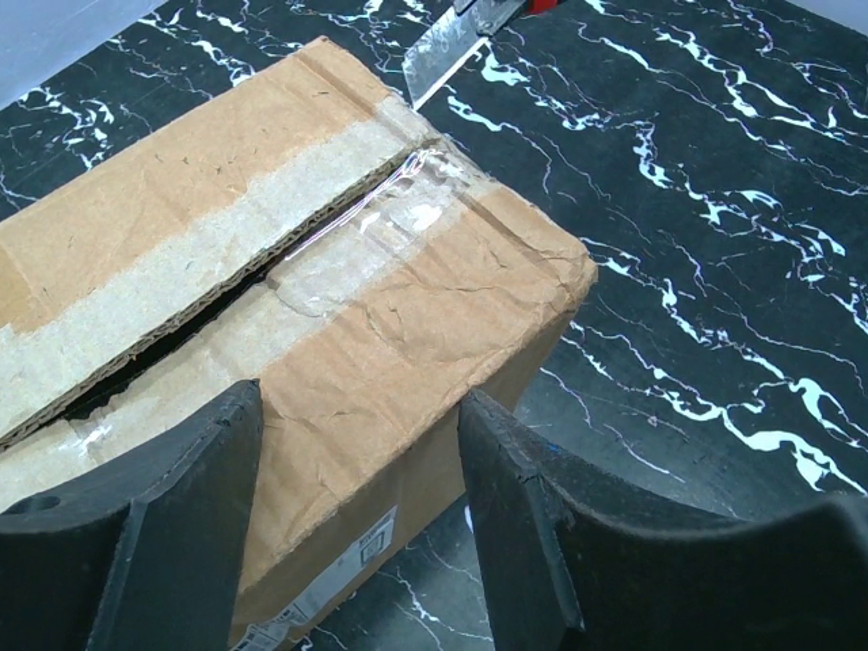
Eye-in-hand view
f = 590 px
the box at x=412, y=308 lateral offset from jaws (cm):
1.4 to the right
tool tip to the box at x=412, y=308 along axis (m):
0.021
